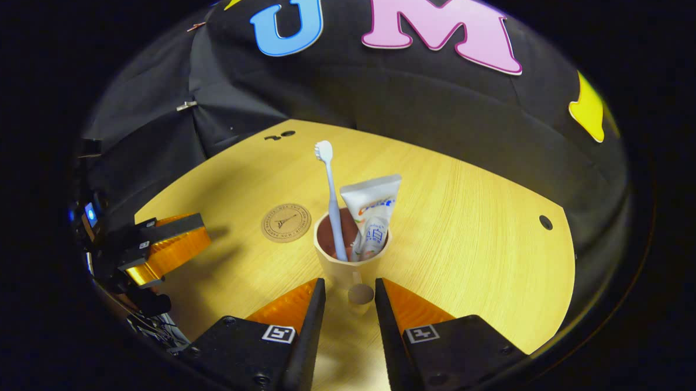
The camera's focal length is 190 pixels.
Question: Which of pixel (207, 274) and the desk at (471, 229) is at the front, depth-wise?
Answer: pixel (207, 274)

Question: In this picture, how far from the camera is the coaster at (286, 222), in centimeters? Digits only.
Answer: 30.2

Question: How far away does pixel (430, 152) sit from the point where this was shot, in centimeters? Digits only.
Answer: 48.0

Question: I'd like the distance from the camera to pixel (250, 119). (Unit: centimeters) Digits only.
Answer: 74.0

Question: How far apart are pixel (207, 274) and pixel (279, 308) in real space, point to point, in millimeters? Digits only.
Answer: 229

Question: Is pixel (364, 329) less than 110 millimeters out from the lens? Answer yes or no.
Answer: No

